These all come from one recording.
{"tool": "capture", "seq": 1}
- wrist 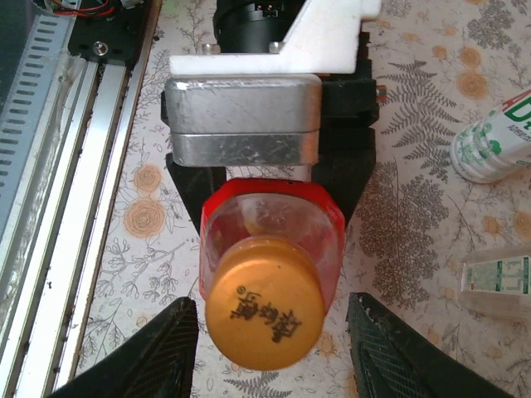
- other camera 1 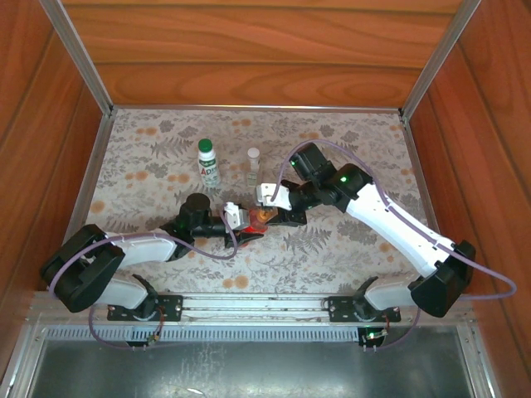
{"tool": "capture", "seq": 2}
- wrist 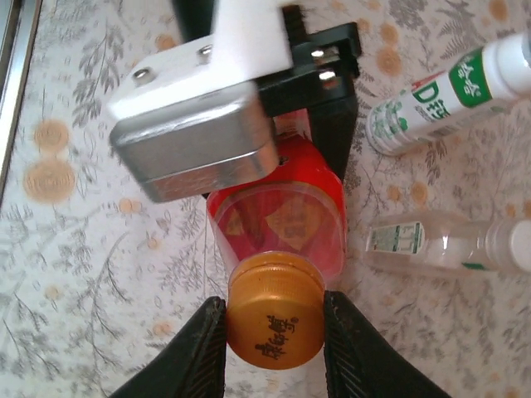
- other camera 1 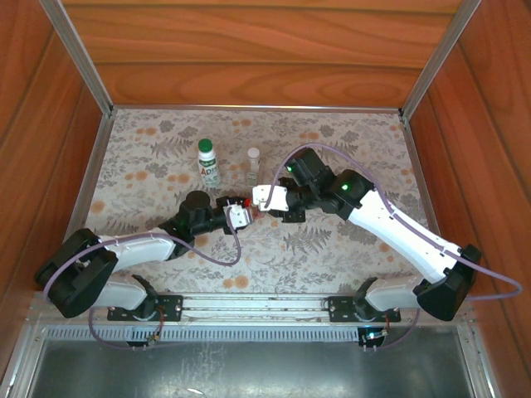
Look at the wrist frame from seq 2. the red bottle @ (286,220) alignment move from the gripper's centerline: 0.2 inches right; 0.5 inches up
